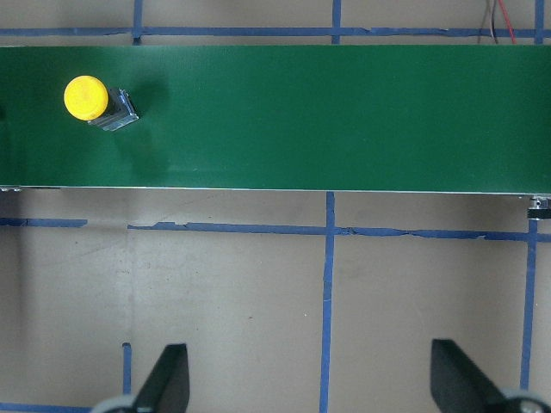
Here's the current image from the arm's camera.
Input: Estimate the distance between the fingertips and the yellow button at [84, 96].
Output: 31 cm
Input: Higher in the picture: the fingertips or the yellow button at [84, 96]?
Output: the yellow button at [84, 96]
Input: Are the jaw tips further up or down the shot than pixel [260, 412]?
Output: up
